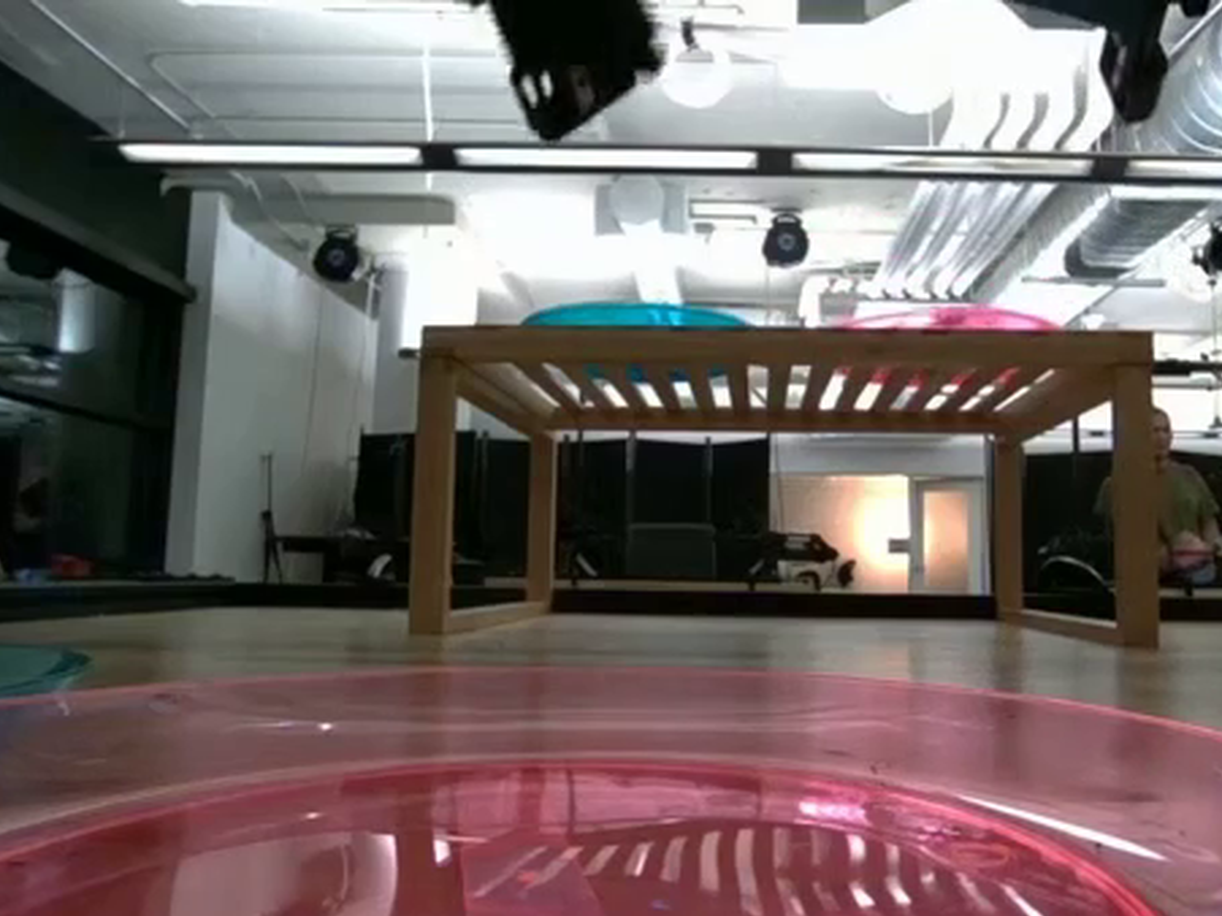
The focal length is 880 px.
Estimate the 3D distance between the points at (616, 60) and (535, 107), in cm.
8.2
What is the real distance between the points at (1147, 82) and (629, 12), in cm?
32.2
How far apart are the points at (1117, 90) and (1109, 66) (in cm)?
2.4
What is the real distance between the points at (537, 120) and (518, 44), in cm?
5.1
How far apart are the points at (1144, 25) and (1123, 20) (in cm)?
4.0
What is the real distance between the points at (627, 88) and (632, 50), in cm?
10.9
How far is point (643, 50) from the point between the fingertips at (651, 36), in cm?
0.7
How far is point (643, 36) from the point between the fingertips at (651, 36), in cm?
1.0
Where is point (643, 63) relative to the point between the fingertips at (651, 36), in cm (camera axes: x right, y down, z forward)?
-0.4, 0.7, 0.7
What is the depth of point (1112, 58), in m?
0.533
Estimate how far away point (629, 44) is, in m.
0.323
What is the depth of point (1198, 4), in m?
0.447
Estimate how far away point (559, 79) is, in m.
0.417
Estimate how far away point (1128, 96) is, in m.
0.492
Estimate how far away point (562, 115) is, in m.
0.421
